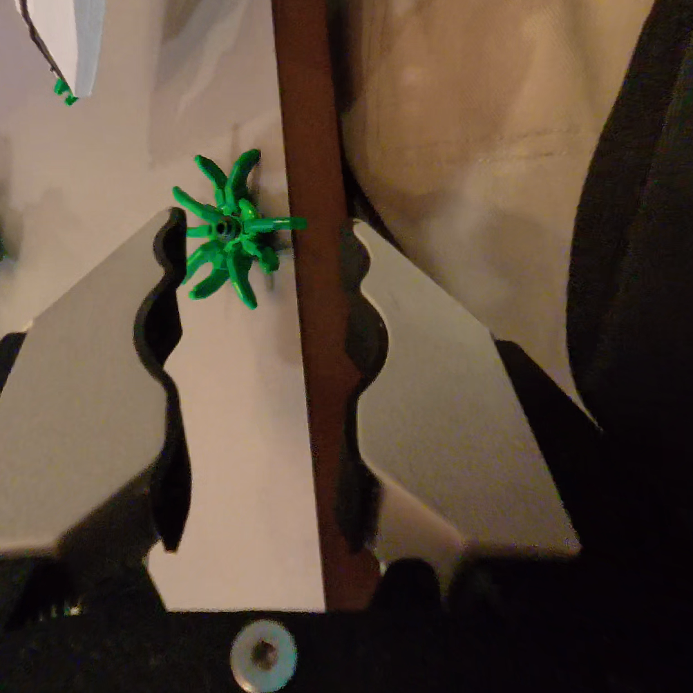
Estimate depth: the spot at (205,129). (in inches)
6.5
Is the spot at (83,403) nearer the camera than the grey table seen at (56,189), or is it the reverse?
spot at (83,403)
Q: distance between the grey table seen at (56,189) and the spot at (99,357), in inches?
6.3
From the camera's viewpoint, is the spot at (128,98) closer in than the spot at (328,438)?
No
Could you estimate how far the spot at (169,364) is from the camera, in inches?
7.0
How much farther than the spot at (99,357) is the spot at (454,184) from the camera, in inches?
3.6
